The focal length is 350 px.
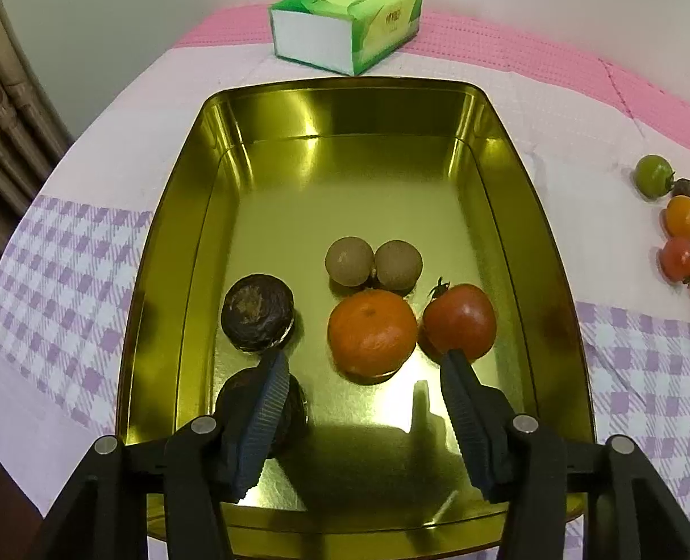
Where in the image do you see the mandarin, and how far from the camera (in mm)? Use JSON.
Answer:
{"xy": [371, 333], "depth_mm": 137}

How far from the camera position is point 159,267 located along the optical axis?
0.482ft

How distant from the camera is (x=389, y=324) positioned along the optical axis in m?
0.139

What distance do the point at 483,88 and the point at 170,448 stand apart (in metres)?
0.333

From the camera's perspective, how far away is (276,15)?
0.251 metres

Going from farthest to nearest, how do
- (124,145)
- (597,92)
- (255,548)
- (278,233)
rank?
(597,92)
(124,145)
(278,233)
(255,548)

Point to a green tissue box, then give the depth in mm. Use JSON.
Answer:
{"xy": [348, 26], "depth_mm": 230}

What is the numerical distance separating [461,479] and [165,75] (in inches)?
17.40

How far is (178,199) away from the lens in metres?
0.164

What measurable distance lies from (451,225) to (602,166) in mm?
162

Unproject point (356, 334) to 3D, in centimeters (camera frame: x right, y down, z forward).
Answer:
(0.4, 2.2, 13.8)

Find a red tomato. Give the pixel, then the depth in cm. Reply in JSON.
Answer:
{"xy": [460, 321], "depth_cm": 14.4}

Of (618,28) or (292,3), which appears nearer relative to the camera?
(292,3)

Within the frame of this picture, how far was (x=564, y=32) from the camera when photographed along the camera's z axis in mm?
312

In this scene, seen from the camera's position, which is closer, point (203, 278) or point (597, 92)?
point (203, 278)

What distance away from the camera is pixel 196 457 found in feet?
0.220

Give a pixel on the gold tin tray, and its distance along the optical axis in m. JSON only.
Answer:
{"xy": [532, 222], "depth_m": 0.145}

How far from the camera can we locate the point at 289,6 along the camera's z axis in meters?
0.240

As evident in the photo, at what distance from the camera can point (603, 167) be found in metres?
0.218

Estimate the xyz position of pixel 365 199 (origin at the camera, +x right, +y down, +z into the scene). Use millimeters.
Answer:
(12, -48, 204)

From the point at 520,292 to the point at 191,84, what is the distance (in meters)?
0.341
